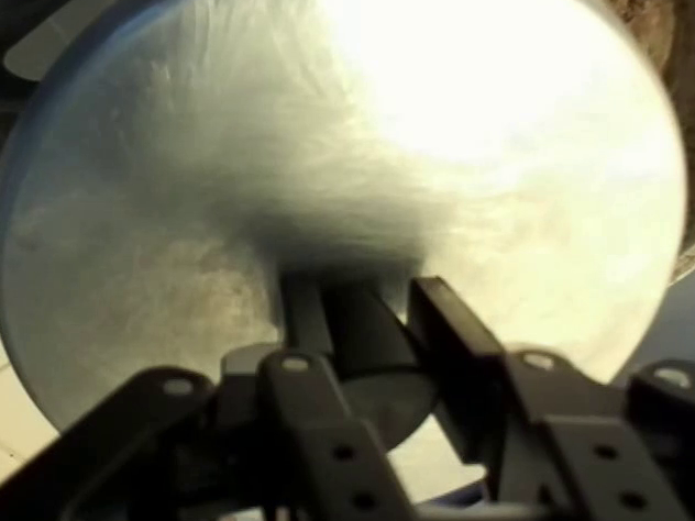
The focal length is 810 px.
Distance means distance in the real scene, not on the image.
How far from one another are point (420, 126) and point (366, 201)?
18mm

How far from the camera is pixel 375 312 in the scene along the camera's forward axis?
162mm

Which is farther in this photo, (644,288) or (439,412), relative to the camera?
(644,288)

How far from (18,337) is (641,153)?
0.436 ft

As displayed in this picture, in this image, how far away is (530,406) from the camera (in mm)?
117

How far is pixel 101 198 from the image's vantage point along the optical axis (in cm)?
14.8

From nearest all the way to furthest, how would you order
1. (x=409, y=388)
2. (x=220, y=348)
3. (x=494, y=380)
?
(x=494, y=380) → (x=409, y=388) → (x=220, y=348)

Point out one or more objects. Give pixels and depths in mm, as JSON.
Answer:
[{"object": "black knob", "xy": [370, 344], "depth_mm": 152}, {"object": "round silver lid", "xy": [177, 141], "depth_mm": 145}]

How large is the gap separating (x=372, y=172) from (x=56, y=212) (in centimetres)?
6.1

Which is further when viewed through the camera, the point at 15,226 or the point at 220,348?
the point at 220,348

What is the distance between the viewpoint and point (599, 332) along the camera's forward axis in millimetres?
197

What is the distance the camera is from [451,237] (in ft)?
0.563

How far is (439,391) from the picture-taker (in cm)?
15.4

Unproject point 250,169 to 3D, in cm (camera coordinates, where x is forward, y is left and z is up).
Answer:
(15.2, 1.9, 1.7)

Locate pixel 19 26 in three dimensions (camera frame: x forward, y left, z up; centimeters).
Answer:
(25.8, 11.1, 7.9)

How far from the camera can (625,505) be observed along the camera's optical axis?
9.5cm

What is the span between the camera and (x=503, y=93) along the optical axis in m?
0.156

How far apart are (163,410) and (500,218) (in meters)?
0.088
